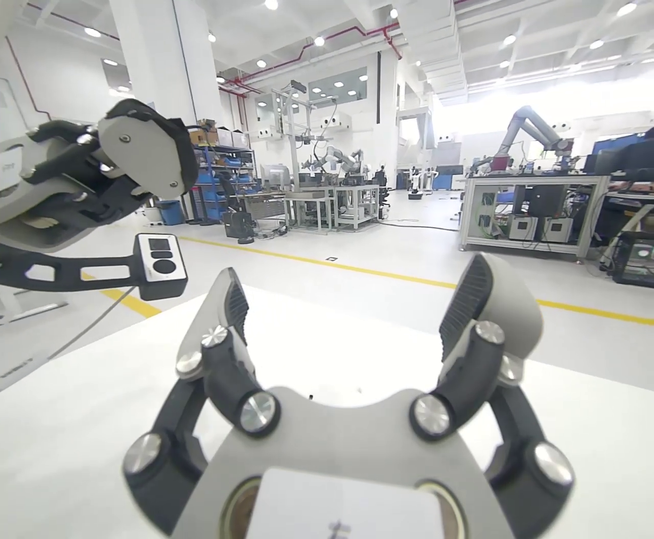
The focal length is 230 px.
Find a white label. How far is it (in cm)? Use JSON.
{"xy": [296, 504], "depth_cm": 4.2}
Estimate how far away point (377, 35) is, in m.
5.16
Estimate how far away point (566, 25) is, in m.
4.55
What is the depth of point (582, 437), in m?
0.28
